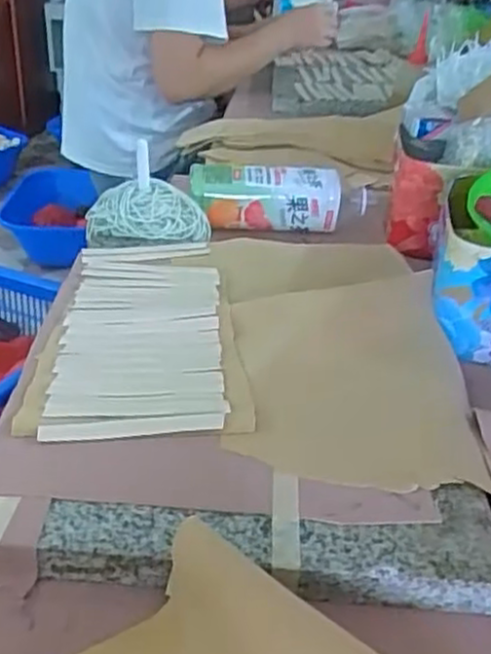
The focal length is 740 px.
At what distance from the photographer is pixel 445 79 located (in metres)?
0.912

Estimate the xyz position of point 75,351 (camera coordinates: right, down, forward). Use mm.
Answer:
(-124, 18, 531)

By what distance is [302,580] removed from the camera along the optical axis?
379mm

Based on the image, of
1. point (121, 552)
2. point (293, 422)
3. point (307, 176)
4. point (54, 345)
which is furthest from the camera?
point (307, 176)

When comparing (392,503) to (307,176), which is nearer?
(392,503)

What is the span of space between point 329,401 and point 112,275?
0.807ft

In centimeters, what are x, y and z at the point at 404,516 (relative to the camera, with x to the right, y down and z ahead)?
(8.9, 10.6, 41.1)

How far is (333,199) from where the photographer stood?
784mm

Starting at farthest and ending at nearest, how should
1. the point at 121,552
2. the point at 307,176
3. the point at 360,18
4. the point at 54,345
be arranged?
the point at 360,18
the point at 307,176
the point at 54,345
the point at 121,552

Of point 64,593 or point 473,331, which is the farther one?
point 473,331

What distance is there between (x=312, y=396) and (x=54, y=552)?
7.88 inches

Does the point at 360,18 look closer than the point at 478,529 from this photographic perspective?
No

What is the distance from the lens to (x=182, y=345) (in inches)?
21.28

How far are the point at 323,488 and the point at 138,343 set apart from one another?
0.189 m

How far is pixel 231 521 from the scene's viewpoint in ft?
1.309

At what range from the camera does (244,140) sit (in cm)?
104.4

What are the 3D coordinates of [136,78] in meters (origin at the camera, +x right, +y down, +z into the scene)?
(-0.189, -0.430, 1.286)

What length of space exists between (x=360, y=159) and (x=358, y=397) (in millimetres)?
592

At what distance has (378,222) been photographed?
83.7 centimetres

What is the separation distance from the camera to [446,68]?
0.910 metres

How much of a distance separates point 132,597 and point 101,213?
41.2 centimetres

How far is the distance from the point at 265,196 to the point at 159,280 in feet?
0.650

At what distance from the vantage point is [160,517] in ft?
1.312
